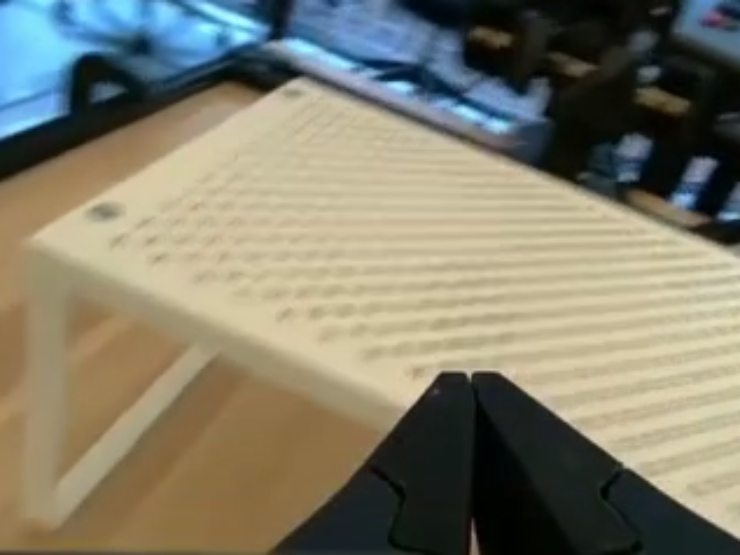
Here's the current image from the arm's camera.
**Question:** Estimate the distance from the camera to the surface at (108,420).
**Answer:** ~40.4 cm

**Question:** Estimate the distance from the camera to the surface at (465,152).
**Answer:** ~43.0 cm

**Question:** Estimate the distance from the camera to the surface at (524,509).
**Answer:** ~7.4 cm

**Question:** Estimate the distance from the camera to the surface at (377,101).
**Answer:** ~86.1 cm

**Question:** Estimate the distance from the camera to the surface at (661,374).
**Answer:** ~29.4 cm

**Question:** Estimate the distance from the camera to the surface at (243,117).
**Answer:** ~38.4 cm

